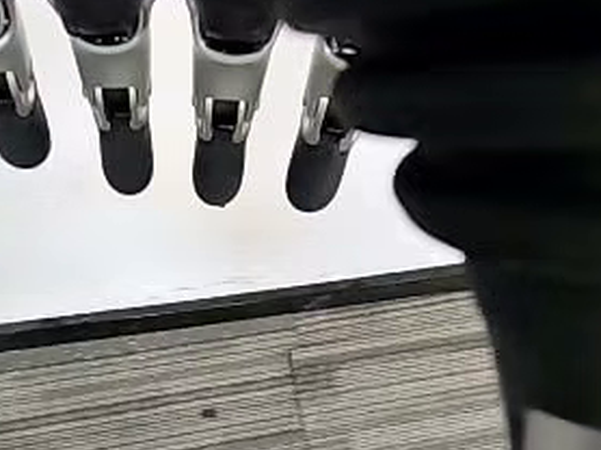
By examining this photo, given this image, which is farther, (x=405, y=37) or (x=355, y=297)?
(x=355, y=297)

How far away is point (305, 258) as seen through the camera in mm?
585

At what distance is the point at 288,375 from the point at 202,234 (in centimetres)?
18.6

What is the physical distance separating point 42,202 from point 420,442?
413 mm

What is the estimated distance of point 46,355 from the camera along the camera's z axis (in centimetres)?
56.4

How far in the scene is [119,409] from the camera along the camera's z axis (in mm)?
567

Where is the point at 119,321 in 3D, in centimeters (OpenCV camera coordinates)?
(-15.9, 8.3, 58.1)

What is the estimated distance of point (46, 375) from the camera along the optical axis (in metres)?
0.558

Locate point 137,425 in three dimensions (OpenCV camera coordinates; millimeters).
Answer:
(-142, 175, 567)

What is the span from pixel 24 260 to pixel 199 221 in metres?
0.134

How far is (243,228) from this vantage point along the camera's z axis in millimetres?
520

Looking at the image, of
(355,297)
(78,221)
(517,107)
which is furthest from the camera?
(355,297)

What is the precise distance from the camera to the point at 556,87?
51mm

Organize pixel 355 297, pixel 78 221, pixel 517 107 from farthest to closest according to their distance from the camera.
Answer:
1. pixel 355 297
2. pixel 78 221
3. pixel 517 107

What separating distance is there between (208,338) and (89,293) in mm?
132

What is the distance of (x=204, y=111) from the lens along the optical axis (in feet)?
0.554

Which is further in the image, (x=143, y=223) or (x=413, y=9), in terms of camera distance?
(x=143, y=223)

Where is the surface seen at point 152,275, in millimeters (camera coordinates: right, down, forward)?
(-119, 39, 538)

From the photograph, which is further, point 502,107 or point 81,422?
point 81,422

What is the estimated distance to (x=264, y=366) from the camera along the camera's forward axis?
62.5 cm

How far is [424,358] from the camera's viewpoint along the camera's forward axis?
679 millimetres

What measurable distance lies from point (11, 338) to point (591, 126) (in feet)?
1.877

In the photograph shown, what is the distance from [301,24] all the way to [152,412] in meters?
0.556
